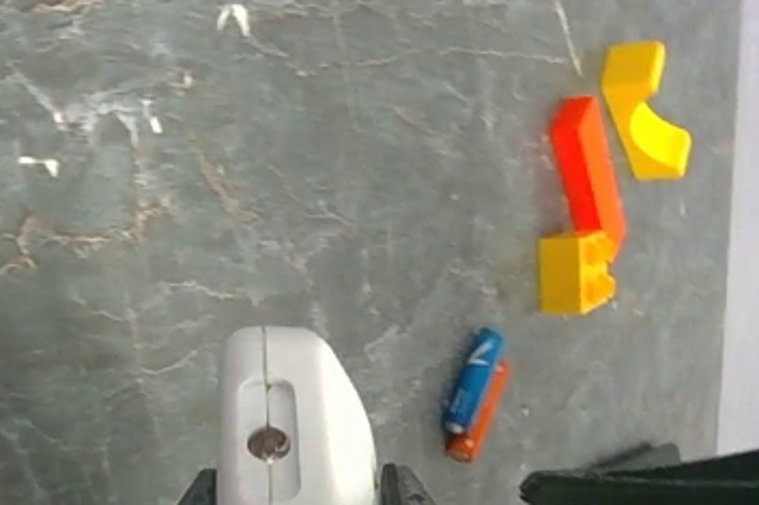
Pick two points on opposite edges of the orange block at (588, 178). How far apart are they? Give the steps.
Actual span ≈ 6.0 cm
Edges: (569, 100), (602, 231)
Apparent span = √((602 − 569)² + (231 − 100)²) = 135 px
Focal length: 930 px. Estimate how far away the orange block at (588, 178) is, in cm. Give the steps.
Depth = focal length × actual span / apparent span = 930 × 6.0 / 135 = 41.3 cm
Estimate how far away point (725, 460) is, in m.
0.270
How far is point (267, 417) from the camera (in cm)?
11.6
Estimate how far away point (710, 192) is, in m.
0.645
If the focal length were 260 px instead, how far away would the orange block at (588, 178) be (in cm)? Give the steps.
Depth = focal length × actual span / apparent span = 260 × 6.0 / 135 = 11.6 cm
